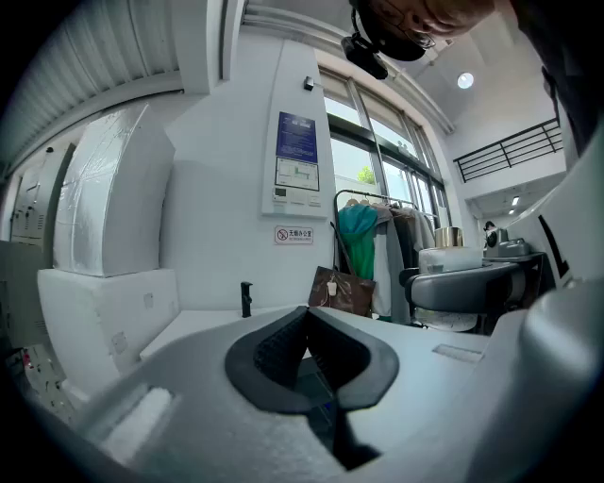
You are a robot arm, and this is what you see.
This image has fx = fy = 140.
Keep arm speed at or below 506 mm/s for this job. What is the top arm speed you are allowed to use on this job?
The top arm speed I'm allowed is 506 mm/s.
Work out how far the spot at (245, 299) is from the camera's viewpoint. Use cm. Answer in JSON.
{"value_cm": 61.6}
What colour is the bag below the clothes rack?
The bag is brown.
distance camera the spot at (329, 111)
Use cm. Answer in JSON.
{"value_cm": 151.0}
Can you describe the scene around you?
I'm in a bright room with white walls and tall windows. There are large white boxes stacked on the left, a poster and a sign on the wall, and clothes hanging on a rack near the windows. Part of a person's head is visible at the top.
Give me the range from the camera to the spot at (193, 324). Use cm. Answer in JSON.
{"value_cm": 47.9}
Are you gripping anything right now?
No, nothing.
